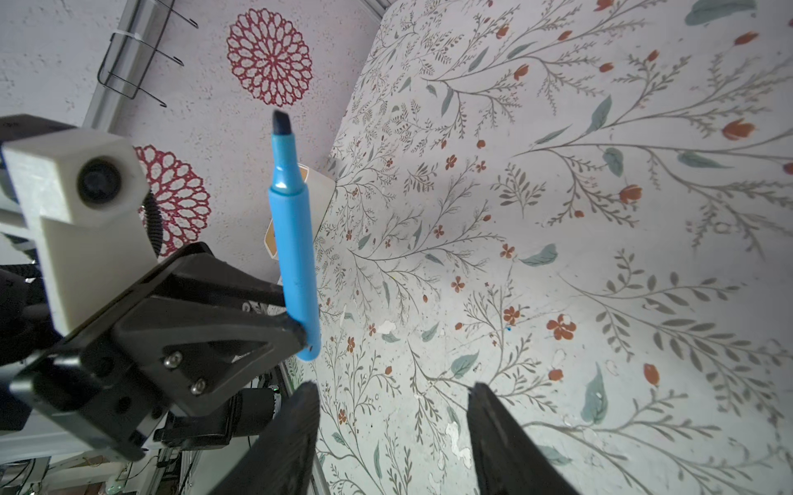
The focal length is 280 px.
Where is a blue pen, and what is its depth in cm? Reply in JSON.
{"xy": [290, 208], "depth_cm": 10.3}
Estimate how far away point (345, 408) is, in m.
0.336
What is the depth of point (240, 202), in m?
0.632
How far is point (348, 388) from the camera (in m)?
0.343
